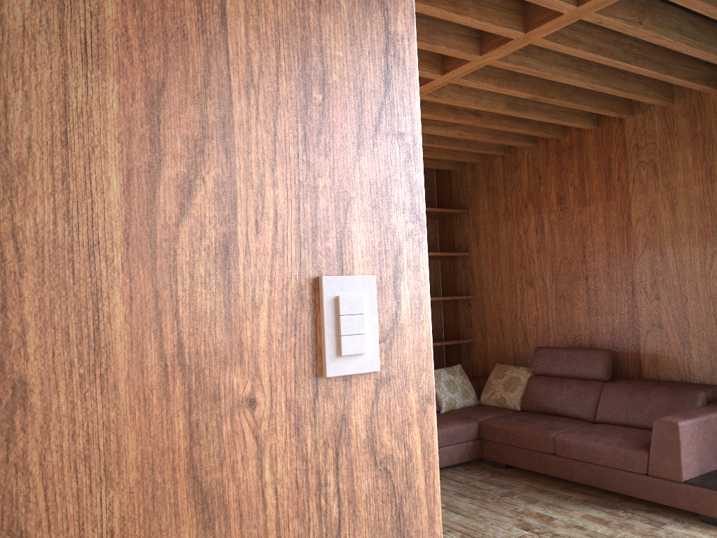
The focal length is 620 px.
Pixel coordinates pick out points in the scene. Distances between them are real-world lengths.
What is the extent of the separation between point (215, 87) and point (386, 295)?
33 cm

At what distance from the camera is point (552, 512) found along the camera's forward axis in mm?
3246

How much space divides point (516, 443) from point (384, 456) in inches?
134

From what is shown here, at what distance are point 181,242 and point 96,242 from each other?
86mm

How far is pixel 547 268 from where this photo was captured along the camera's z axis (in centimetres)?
476

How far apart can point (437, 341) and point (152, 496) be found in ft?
15.7

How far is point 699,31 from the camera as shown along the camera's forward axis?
3046 mm

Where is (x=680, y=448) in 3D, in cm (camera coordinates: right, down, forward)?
(155, 87, 308)

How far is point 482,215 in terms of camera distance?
5.33 meters

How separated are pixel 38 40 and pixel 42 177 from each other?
0.45 feet

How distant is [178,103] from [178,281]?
7.8 inches

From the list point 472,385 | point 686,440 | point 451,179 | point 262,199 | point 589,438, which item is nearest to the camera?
point 262,199

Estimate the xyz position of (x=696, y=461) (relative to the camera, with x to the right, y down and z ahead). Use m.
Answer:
(1.66, 0.95, 3.14)

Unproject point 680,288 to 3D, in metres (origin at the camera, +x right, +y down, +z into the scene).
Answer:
(1.95, 0.10, 3.88)

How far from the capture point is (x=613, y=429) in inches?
145

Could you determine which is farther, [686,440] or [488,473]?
[488,473]

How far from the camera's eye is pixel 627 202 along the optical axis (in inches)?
165

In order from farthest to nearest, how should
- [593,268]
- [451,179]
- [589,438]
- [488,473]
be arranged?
[451,179], [593,268], [488,473], [589,438]

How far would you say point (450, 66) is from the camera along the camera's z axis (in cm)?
317

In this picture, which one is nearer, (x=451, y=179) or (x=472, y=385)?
(x=472, y=385)

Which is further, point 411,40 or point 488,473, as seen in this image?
point 488,473

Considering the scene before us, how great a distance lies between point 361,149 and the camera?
2.70 feet

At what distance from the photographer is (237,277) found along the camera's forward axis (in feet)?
2.34
